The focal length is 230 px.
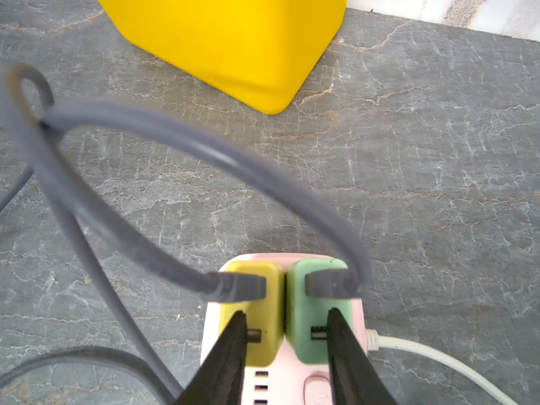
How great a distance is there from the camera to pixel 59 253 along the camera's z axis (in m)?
0.188

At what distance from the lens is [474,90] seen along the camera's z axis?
0.663 feet

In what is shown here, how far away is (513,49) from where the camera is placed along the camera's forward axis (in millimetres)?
214

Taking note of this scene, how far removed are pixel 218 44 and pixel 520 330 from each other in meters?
0.283

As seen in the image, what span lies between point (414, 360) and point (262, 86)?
21.4 centimetres

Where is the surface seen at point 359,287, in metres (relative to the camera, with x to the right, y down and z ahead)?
(0.029, 0.025, 0.072)

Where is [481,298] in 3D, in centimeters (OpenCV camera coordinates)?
(15.0, 6.3, 15.5)

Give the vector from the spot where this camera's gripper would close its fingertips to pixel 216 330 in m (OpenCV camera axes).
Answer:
(-0.031, 0.008, 0.014)

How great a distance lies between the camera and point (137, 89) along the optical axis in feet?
0.752

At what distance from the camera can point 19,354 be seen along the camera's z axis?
6.69 inches

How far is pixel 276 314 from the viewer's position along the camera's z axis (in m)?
0.101

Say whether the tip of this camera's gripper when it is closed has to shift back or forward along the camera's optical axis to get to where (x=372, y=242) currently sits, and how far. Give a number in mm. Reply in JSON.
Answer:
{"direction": "forward", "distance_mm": 75}

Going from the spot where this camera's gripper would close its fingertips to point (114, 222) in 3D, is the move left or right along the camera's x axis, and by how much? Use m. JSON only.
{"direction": "left", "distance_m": 0.042}

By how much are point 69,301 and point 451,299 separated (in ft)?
0.906

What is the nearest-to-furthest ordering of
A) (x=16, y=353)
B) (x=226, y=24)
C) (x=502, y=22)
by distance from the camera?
(x=226, y=24) → (x=16, y=353) → (x=502, y=22)

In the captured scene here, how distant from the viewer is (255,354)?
97mm

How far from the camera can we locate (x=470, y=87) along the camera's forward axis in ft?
0.667

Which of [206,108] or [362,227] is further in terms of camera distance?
[206,108]

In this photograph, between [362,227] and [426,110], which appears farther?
[426,110]

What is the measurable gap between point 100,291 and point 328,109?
23.0cm

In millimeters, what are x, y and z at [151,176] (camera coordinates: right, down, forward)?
(-101, -21, 201)

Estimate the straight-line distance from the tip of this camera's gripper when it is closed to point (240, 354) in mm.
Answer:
20

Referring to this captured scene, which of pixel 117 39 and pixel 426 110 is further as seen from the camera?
pixel 117 39

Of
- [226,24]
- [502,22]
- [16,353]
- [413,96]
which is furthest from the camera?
[502,22]

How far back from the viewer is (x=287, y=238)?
177 mm

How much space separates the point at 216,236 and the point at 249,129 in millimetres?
93

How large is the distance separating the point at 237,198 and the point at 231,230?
2.5 cm
